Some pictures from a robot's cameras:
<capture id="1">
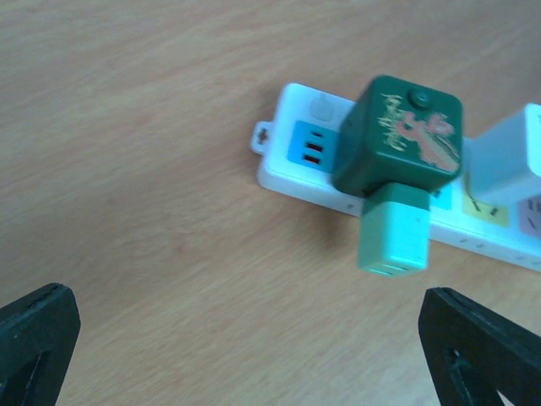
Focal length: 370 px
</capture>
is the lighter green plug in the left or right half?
Right.
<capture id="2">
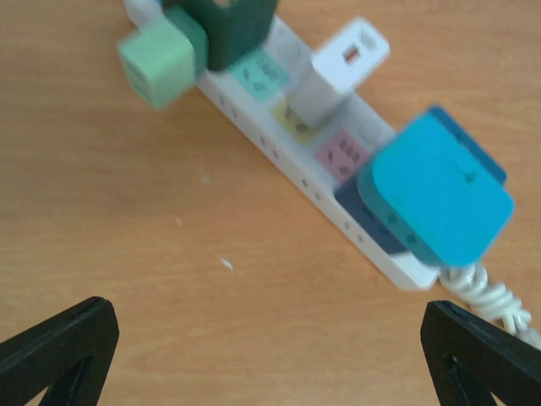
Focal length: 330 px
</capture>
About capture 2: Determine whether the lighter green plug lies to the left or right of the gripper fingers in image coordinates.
Left.
